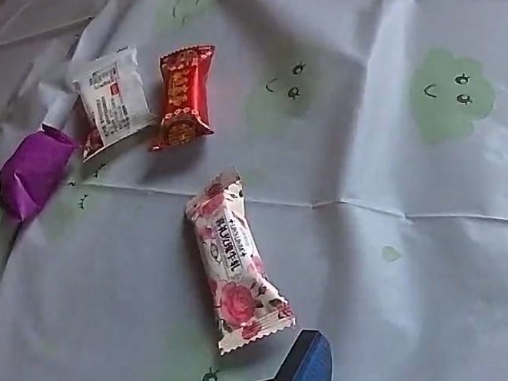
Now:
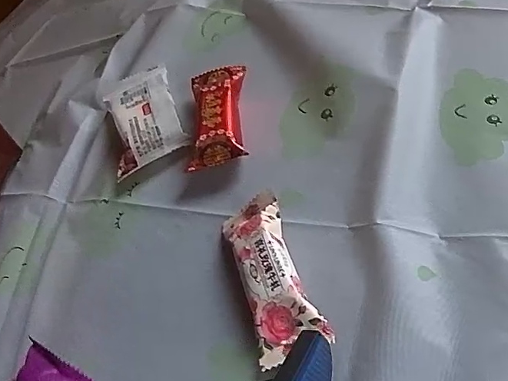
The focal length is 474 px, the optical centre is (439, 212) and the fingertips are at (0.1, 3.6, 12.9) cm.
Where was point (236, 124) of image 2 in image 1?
[202, 103]
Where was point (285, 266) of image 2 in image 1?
[246, 245]
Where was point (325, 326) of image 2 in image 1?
[285, 307]
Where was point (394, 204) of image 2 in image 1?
[359, 183]
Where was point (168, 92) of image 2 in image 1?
[137, 72]
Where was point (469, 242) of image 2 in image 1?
[435, 222]
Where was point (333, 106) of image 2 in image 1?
[300, 84]
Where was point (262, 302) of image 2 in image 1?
[222, 282]
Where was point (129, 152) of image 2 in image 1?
[95, 132]
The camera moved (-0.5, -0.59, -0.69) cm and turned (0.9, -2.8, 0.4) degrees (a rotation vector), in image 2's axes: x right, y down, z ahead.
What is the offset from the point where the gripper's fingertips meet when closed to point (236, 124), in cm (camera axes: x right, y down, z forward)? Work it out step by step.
In image 1: (202, 103)
Lens distortion: too large to triangulate
Depth ~ 24.0 cm
Right of the camera ~ -11.1 cm
Down from the camera ~ -4.8 cm
From the fingertips = (right, down, depth) - fingertips = (-11.1, -4.8, 24.0) - (0.1, 3.6, 12.9) = (-11.2, -8.4, 11.1) cm
Between the fingers? no
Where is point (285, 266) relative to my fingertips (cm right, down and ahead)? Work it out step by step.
In image 1: (246, 245)
Lens distortion: too large to triangulate
Depth ~ 19.1 cm
Right of the camera ~ -6.5 cm
Down from the camera ~ 2.3 cm
From the fingertips = (right, down, depth) - fingertips = (-6.5, 2.3, 19.1) - (0.1, 3.6, 12.9) = (-6.6, -1.3, 6.2) cm
Between the fingers? no
